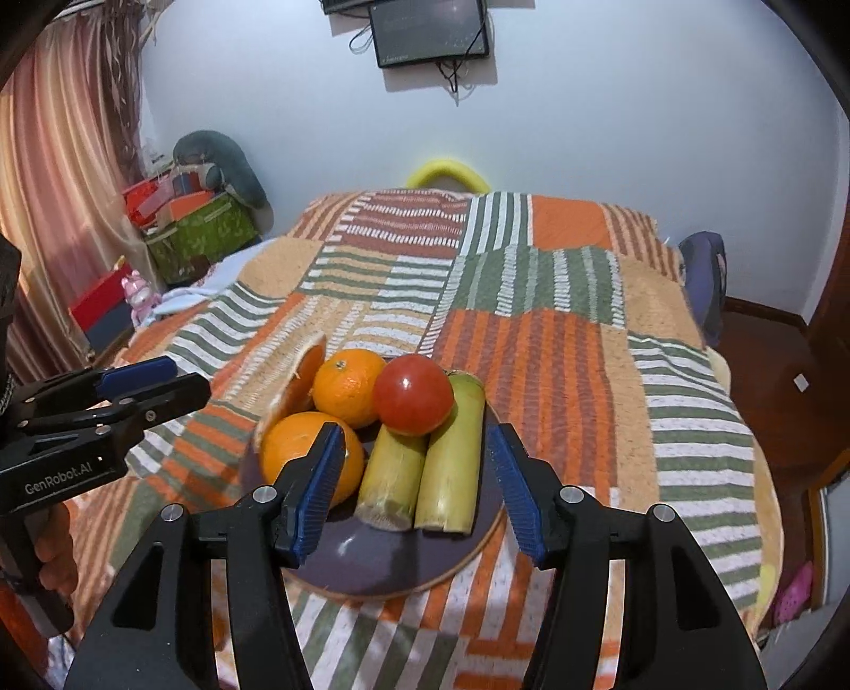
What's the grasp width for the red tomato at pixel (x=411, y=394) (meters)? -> 0.047 meters
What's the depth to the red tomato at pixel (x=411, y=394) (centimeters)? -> 18.4 centimeters
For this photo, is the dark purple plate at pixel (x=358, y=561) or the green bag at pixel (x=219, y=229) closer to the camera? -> the dark purple plate
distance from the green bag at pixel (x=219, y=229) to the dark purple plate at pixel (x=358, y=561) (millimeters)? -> 1579 millimeters
